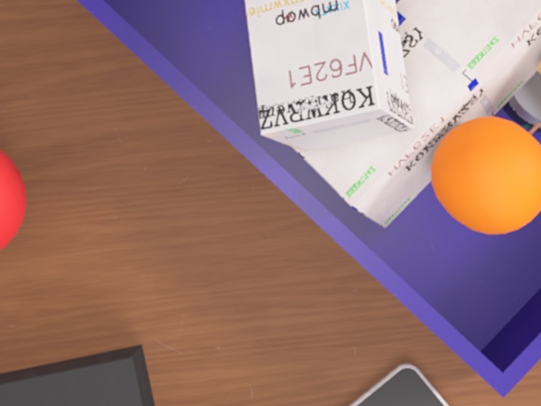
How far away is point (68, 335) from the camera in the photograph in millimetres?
688

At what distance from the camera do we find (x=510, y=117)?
0.67 m

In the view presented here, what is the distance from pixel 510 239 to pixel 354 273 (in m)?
0.11

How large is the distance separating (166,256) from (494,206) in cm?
24.2

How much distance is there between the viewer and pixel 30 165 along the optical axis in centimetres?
68.5

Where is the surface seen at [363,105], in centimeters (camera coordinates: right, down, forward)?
(5.0, -5.2, 51.7)

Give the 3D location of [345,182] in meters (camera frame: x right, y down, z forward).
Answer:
(0.046, -0.013, 0.591)

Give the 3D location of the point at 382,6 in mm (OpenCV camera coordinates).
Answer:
(65, -114, 557)

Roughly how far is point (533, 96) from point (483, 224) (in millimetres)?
117

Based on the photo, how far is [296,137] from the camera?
559 mm

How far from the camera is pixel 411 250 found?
68.1cm

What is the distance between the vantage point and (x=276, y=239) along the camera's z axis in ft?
2.25

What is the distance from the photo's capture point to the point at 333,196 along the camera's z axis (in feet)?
2.23

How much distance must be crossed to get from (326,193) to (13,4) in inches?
10.18

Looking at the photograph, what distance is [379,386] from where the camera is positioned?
2.228 ft

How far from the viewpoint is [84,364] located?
64.8 centimetres
